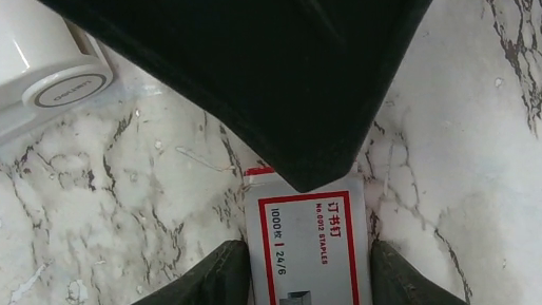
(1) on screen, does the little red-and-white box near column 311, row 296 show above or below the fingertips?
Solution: Below.
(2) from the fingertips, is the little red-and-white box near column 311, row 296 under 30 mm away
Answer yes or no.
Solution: Yes.
